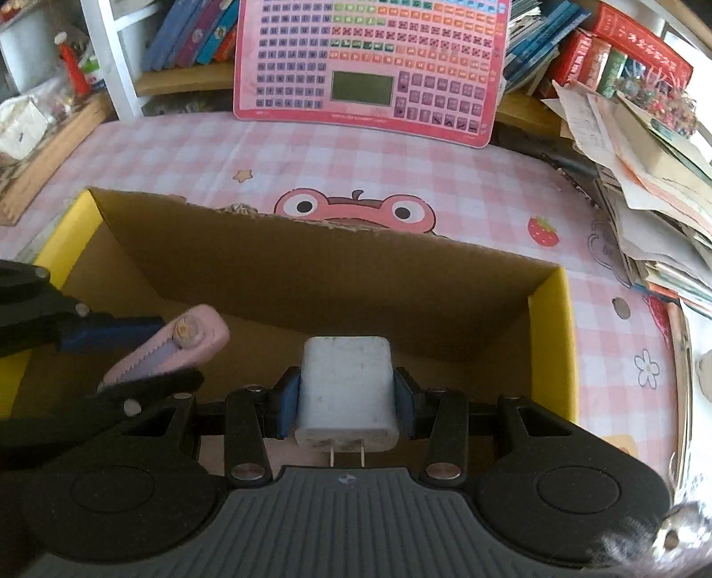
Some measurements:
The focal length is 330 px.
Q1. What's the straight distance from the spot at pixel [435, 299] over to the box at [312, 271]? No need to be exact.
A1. roughly 6 cm

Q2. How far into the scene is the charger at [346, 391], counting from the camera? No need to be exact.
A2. About 12 cm.

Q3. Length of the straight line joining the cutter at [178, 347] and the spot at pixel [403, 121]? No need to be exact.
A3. 34 cm or so.

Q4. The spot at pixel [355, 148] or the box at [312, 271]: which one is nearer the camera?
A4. The closer one is the box at [312, 271].

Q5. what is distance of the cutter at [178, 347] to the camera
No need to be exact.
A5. 14 cm.

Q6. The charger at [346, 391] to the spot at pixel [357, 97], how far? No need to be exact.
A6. Somewhere around 34 cm.

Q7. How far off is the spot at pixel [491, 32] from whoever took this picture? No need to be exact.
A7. 26 cm, roughly.

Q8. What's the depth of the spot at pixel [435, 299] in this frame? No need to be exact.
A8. About 15 cm from the camera.

